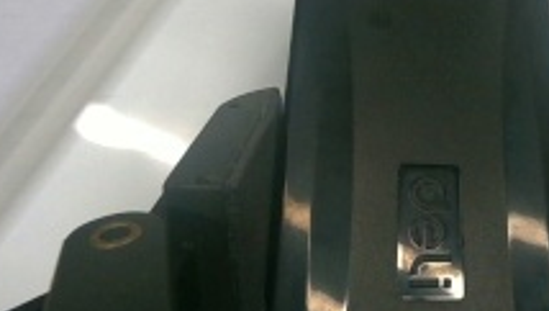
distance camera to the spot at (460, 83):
84 millimetres.
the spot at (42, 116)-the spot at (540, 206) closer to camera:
The spot at (540, 206).
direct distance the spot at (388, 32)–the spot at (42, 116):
82 millimetres.
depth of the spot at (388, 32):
89 millimetres.
